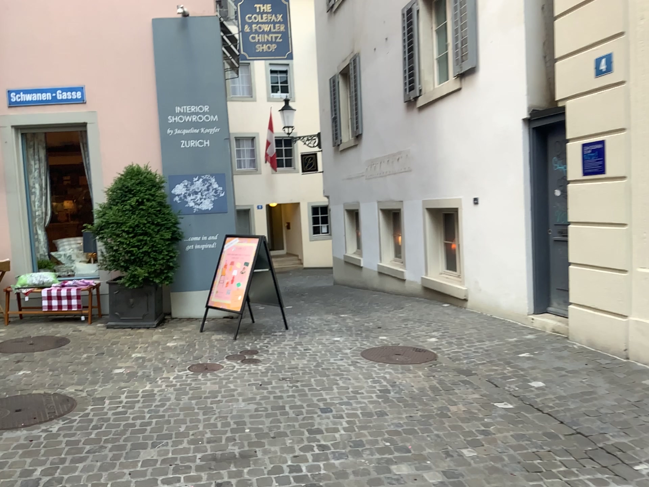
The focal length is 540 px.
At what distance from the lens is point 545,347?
4.95 metres

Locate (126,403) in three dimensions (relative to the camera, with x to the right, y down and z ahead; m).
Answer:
(-1.30, 1.08, 3.67)

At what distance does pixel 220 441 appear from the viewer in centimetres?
306

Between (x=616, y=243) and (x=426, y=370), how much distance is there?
1.92m

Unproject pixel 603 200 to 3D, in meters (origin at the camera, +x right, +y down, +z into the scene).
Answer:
(2.50, -0.38, 4.76)

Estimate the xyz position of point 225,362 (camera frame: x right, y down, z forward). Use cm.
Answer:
(-80, 102, 464)

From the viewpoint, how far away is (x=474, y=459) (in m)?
2.87

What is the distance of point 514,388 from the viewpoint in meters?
3.93

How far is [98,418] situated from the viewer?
3395 millimetres

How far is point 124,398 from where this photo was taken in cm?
377

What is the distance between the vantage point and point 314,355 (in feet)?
16.0

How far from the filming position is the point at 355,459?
9.38ft

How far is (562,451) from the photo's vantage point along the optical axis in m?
2.96

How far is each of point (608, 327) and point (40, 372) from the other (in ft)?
15.6

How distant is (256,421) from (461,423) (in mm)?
1262
